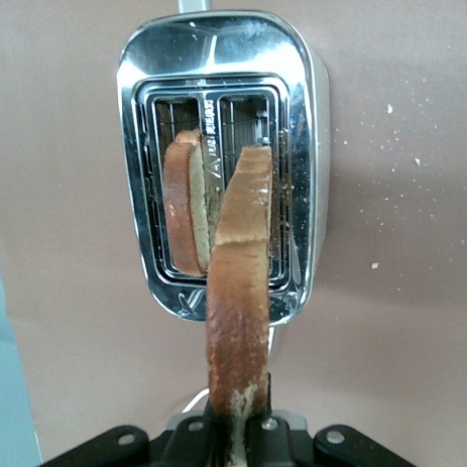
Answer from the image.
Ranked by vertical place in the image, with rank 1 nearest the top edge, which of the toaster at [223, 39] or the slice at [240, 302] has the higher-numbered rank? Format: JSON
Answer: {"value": "the slice"}
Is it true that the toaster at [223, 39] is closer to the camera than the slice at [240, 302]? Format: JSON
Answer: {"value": "no"}
